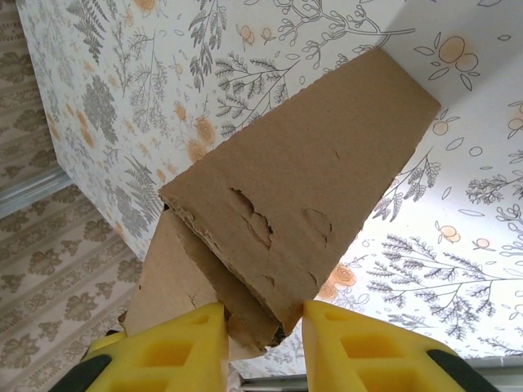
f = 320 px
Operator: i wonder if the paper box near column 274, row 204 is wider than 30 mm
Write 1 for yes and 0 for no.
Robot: 1
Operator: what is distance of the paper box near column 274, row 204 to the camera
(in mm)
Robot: Approximately 102 mm.
